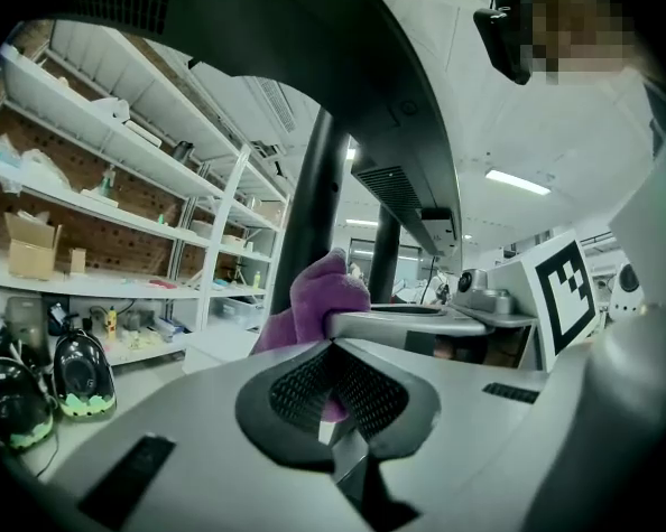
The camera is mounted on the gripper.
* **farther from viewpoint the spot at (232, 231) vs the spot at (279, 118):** The spot at (232, 231)
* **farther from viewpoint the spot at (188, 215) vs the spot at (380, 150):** The spot at (188, 215)
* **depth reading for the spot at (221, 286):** 1.4 metres
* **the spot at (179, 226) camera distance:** 1.4 metres
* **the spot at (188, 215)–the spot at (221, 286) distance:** 0.9 metres
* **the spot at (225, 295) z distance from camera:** 1.5 metres
